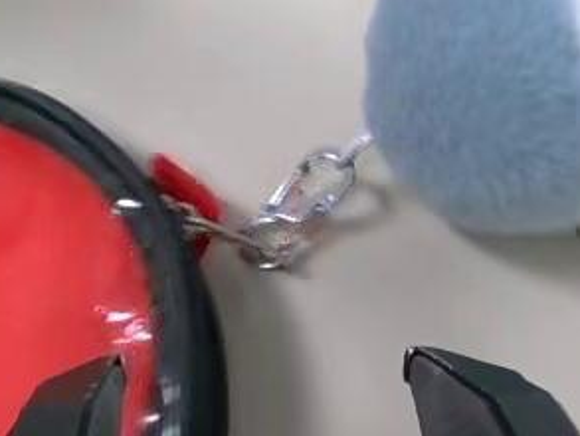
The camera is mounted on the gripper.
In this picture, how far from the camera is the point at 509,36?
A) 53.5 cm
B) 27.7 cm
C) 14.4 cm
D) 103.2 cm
C) 14.4 cm
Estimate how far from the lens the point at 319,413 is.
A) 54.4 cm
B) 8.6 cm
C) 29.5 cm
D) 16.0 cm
D) 16.0 cm
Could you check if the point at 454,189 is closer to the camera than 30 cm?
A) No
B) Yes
B) Yes
